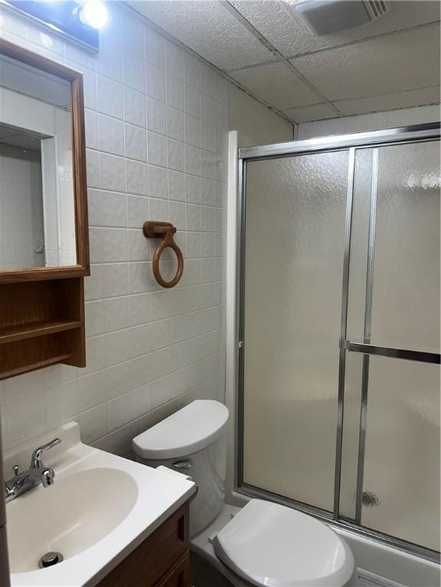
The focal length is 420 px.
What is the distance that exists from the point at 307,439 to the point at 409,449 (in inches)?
18.6

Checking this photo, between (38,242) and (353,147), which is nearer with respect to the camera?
(38,242)

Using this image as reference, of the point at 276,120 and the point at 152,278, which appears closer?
the point at 152,278

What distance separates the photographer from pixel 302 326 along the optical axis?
204 cm

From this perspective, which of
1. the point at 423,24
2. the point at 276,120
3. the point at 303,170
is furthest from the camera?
the point at 276,120

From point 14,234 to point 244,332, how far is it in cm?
137

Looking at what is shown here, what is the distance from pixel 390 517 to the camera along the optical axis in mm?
1890

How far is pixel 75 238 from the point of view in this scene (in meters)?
1.22

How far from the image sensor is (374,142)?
1.74 meters

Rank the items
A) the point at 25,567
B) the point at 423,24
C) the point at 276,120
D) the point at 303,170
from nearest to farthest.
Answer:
the point at 25,567
the point at 423,24
the point at 303,170
the point at 276,120

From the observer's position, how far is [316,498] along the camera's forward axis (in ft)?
6.81

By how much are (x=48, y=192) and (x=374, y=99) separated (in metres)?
1.94

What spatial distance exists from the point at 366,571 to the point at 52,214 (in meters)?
2.00

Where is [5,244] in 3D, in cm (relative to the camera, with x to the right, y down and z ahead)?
(-55, -13, 106)

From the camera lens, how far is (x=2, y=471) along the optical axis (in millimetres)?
353

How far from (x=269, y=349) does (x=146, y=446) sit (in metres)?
0.92

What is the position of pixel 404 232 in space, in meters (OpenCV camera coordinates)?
(0.77, -0.25, 1.73)

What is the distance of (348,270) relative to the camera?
6.13 feet

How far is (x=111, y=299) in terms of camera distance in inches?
57.2

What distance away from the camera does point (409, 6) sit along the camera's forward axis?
141 cm

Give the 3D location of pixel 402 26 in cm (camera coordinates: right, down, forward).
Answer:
(67, -99, 154)

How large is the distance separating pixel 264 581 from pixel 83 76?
1670 mm

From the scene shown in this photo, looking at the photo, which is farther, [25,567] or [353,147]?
[353,147]
